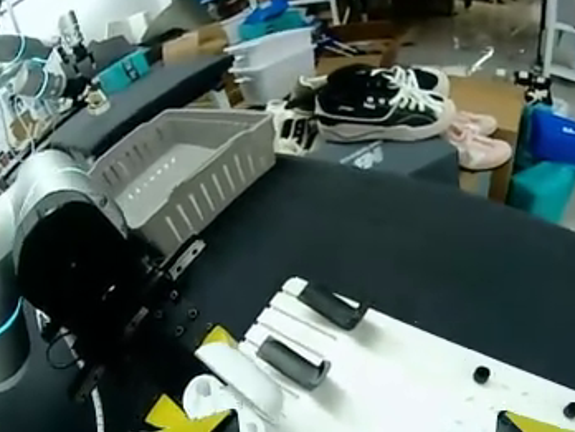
camera depth of the spot at pixel (286, 12) (inches)	92.9
the held case @ (238, 399) depth value (inches)	5.3
lens-to-spot at pixel (446, 360) distance (inches)	9.1
